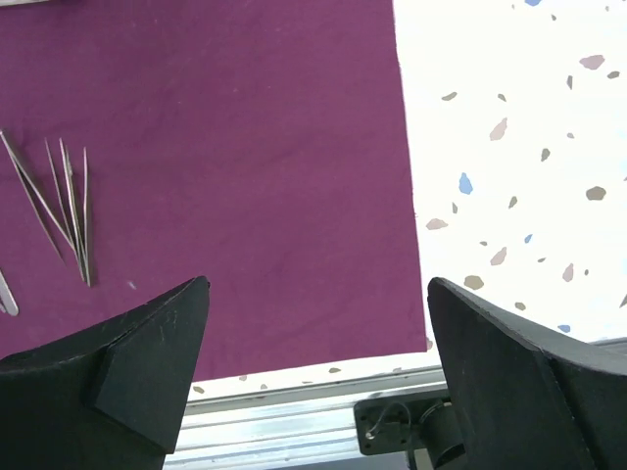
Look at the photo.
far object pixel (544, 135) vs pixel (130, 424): Pixel (544, 135)
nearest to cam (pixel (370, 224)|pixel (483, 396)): Pixel (483, 396)
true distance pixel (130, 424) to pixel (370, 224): 29 cm
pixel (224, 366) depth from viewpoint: 40 cm
